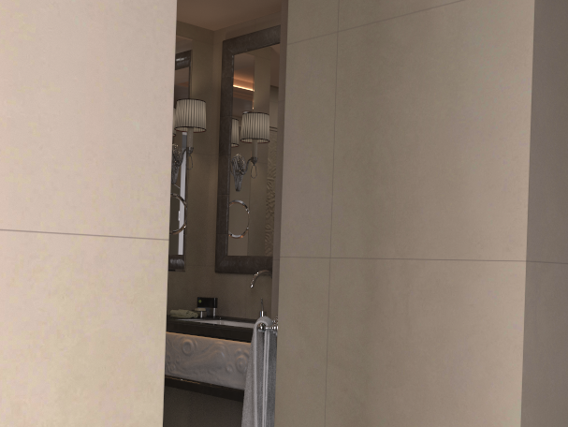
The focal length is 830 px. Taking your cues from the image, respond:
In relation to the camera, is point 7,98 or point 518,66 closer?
point 7,98

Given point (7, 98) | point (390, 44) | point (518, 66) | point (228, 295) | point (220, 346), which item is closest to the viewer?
point (7, 98)

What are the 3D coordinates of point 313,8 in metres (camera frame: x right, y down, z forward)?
(0.09, -0.59, 2.45)

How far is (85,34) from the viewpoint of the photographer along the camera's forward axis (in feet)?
3.66

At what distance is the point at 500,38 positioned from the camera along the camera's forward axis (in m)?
2.00

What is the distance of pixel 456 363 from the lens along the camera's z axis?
201cm

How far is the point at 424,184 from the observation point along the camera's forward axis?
6.95 feet

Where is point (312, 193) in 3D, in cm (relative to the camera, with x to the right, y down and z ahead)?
(8, -6, 240)

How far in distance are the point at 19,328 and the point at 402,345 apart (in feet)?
4.21

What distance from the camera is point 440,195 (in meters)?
2.08

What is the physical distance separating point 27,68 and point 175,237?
11.8 ft

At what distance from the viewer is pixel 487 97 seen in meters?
2.01

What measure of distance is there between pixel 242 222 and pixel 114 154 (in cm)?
341

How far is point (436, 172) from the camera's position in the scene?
6.88 feet

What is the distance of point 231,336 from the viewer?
3763 mm

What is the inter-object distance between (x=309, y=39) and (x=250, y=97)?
2150 mm

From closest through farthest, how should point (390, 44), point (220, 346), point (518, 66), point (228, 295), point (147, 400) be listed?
point (147, 400) < point (518, 66) < point (390, 44) < point (220, 346) < point (228, 295)

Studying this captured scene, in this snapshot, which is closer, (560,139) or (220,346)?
(560,139)

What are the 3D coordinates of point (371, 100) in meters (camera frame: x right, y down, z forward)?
(0.24, -0.30, 2.26)

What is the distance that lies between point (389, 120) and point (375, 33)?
0.25 metres

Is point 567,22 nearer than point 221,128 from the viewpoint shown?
Yes

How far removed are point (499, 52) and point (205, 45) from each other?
3.05m

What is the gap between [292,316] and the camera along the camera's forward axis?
95.2 inches
